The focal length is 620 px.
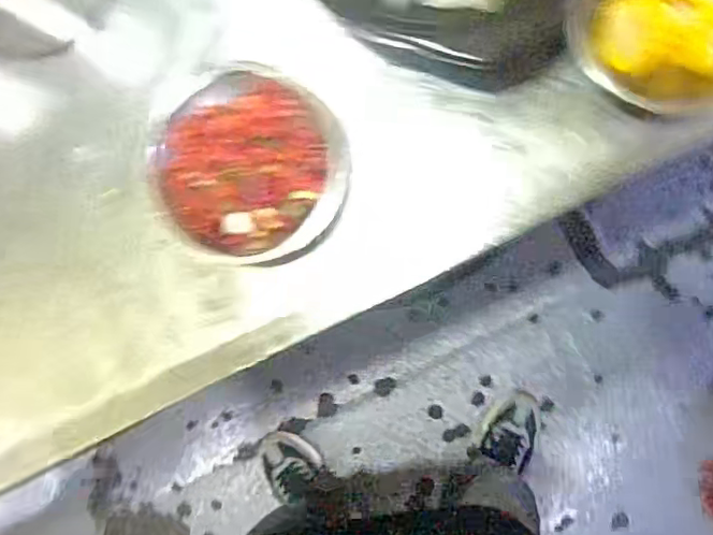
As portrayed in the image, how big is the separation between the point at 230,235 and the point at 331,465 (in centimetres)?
90.9

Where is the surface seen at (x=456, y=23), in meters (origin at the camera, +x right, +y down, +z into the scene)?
(0.090, -0.210, 0.527)

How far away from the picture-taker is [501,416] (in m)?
1.25

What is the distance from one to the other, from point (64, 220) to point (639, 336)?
3.477ft

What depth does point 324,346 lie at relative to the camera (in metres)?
1.34

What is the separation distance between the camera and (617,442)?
123.2cm

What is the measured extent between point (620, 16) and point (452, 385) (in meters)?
0.94

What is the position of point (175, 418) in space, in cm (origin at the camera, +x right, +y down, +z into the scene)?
(-36.4, 31.9, 140.3)

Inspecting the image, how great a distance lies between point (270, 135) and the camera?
0.53 m

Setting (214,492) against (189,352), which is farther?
(214,492)

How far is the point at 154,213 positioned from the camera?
574mm

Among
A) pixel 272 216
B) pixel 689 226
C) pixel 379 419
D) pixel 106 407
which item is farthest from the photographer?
pixel 379 419

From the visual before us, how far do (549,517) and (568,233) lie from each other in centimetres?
59.6

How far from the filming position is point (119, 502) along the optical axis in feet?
4.71

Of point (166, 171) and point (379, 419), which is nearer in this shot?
point (166, 171)

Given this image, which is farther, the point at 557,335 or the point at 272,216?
the point at 557,335

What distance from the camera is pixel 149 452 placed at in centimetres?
141.7

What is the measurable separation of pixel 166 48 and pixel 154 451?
1019 mm

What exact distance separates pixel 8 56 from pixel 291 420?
0.92 metres

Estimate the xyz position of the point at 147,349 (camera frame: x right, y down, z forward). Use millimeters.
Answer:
(-178, 73, 596)

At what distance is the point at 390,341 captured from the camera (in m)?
1.32

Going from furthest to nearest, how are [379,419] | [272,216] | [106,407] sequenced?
1. [379,419]
2. [106,407]
3. [272,216]

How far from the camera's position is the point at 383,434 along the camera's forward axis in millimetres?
1330
